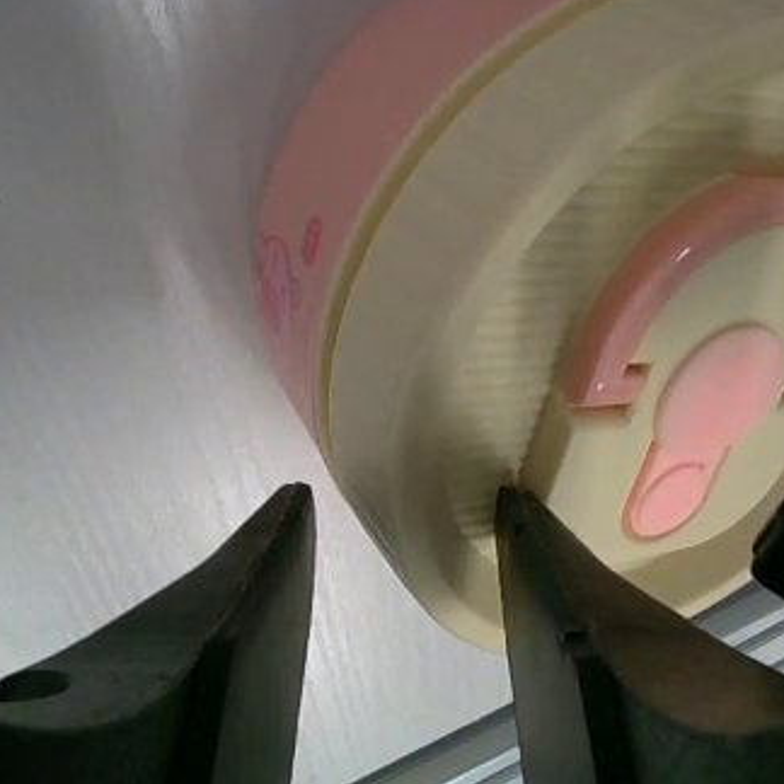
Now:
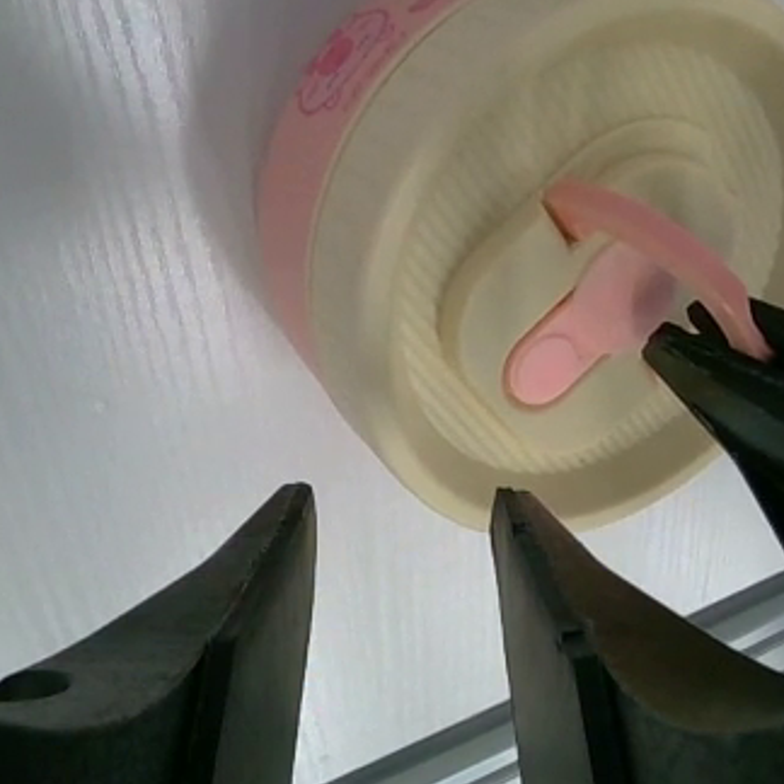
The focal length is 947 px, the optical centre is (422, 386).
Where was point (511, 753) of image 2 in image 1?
[517, 753]
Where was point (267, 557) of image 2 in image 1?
on the gripper
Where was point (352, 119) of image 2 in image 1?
moved
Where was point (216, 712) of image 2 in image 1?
on the gripper
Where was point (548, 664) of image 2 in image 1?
on the gripper
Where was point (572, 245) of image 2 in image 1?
moved
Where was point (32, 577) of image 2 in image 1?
out of view
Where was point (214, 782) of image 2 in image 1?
on the gripper
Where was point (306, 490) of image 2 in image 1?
on the gripper
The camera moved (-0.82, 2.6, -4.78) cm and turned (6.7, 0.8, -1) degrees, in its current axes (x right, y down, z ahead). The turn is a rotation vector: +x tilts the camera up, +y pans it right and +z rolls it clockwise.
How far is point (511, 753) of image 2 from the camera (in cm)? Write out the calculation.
Same point in image 1: (517, 753)
Lens distortion: small
Corrected for the turn = (517, 753) rotated by (-6.7, -0.8, 1) degrees = (501, 888)
Parallax in y = 888 - 753 = 135 px
Pixels from centre = 888 - 386 = 502 px
Depth = (focal length * move down - pixels from centre * move ahead) / parallax = (947 * 2.6 - 502 * (-4.78)) / 135 = (2462.2 - (-2399.56)) / 135 = 4861.76 / 135 = 36.0 cm
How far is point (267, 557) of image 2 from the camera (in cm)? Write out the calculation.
Same point in image 1: it moves with the camera, so can't triangulate
Depth: about 10.7 cm
